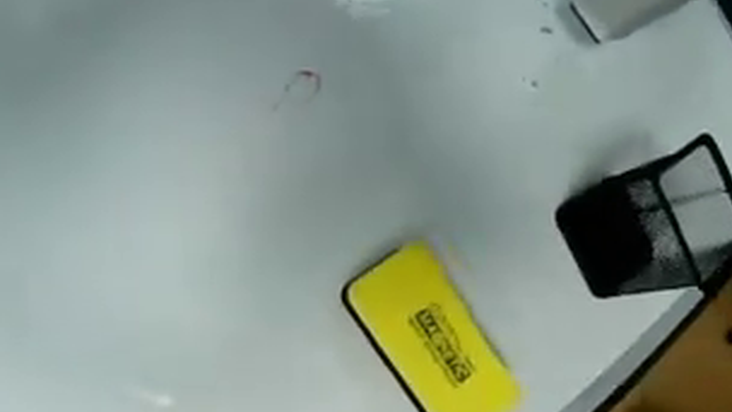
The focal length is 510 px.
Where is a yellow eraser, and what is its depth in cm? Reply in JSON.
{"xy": [405, 304], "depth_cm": 26.5}
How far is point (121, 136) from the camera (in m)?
0.239
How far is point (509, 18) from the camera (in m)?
0.345
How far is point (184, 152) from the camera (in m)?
0.252
